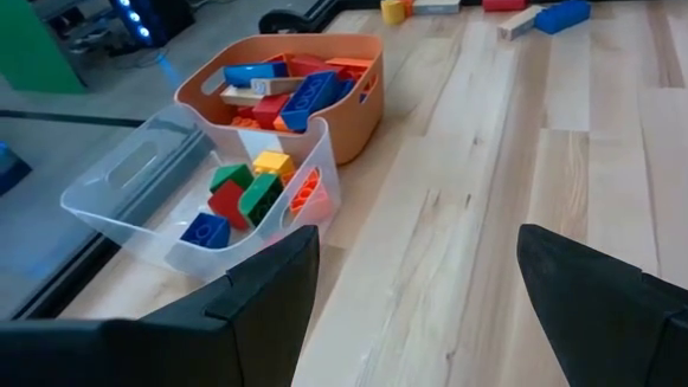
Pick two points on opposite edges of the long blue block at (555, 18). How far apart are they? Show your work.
Real size ≈ 7.5 cm
Opposite edges: (536, 27), (589, 4)
Size in the image = √((589 − 536)² + (27 − 4)²) = 58 px
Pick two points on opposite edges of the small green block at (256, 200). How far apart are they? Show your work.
Real size ≈ 4.5 cm
Opposite edges: (245, 216), (276, 175)
Size in the image = √((276 − 245)² + (216 − 175)²) = 51 px
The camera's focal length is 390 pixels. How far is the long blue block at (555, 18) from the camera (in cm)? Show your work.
Distance from the camera = focal length × real size ÷ size in the image = 390 × 7.5 ÷ 58 = 50.4 cm
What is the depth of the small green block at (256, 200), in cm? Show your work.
Distance from the camera = focal length × real size ÷ size in the image = 390 × 4.5 ÷ 51 = 34.4 cm
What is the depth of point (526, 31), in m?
0.520
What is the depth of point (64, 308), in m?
0.329
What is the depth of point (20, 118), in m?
2.861
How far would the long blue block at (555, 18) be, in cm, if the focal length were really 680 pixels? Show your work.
Distance from the camera = focal length × real size ÷ size in the image = 680 × 7.5 ÷ 58 = 87.9 cm
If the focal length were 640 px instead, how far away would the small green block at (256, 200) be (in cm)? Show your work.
Distance from the camera = focal length × real size ÷ size in the image = 640 × 4.5 ÷ 51 = 56.5 cm
